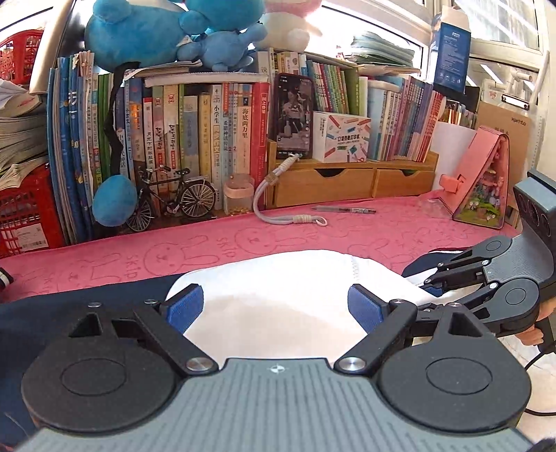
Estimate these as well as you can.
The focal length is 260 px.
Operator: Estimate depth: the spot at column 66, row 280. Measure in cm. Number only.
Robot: 25.4
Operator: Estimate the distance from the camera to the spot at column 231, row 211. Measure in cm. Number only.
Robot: 45.1
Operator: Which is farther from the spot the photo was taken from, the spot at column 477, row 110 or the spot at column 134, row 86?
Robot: spot at column 477, row 110
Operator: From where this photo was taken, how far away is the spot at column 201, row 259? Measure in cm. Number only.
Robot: 33.6
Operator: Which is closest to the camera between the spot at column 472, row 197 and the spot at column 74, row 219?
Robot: spot at column 74, row 219
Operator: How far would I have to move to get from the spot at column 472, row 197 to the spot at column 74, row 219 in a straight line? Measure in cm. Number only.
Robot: 81.4
